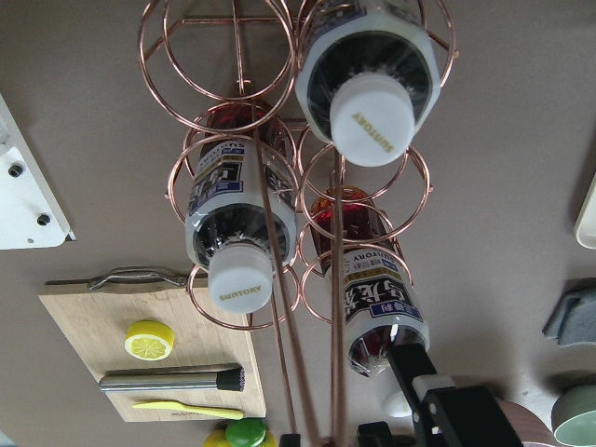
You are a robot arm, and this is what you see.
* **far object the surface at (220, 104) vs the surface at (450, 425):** The surface at (220, 104).
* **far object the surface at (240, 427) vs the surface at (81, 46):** The surface at (240, 427).
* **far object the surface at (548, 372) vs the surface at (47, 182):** The surface at (548, 372).
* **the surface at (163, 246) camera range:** 47.7 cm.
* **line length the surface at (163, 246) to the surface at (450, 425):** 35.6 cm.
